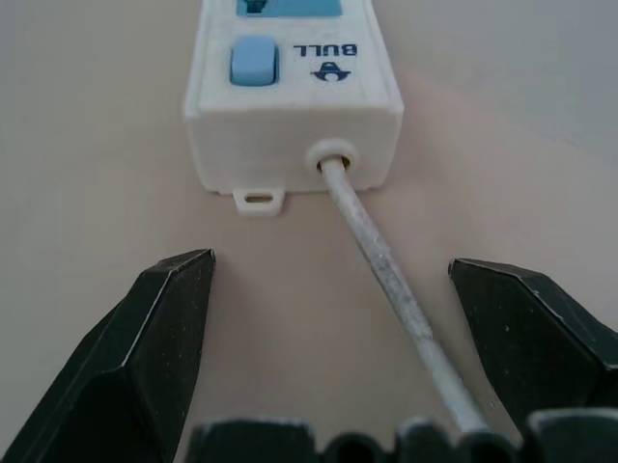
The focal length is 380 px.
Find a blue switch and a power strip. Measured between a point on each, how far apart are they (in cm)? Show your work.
Blue switch: pixel (254, 67), depth ≈ 9.4 cm
Power strip: pixel (293, 89), depth ≈ 9.5 cm
Difference in the image plane ≈ 1.1 cm
Depth difference = 9.5 - 9.4 = 0.1 cm
Distance = √(difference in the image plane² + depth difference²) = √(1.1² + 0.1²) = 1.1 cm
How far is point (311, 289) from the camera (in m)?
0.10
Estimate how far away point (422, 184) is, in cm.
11.9
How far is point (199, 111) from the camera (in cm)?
9.1
